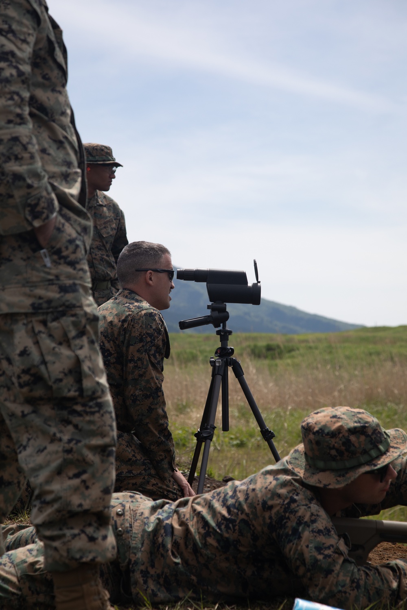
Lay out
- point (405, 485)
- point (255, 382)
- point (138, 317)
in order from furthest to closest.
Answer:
point (255, 382)
point (138, 317)
point (405, 485)

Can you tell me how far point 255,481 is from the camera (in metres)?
2.28

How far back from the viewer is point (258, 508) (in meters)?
2.20

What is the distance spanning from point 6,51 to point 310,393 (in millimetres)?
7750

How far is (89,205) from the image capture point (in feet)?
16.3

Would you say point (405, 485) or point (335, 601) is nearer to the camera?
point (335, 601)

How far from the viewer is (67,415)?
1.81 metres

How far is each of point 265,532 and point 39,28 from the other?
1.96 m

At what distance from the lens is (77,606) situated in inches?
71.4

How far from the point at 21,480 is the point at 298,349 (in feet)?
57.8

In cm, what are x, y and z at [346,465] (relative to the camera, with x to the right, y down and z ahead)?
(54, 60, 219)

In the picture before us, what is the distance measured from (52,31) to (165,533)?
6.39 ft

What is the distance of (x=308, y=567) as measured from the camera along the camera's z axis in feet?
6.87

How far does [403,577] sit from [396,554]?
97 cm

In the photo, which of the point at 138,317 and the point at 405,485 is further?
the point at 138,317

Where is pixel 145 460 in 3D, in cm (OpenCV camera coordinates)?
(-35, 95, 356)

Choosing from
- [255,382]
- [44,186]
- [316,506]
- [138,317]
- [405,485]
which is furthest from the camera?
[255,382]

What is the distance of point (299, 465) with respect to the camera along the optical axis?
91.0 inches

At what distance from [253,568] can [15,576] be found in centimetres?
94

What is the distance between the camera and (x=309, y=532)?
2111 millimetres

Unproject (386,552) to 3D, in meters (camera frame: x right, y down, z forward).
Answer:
(1.01, 1.37, 3.24)

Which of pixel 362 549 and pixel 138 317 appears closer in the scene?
pixel 362 549

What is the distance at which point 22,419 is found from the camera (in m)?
1.83
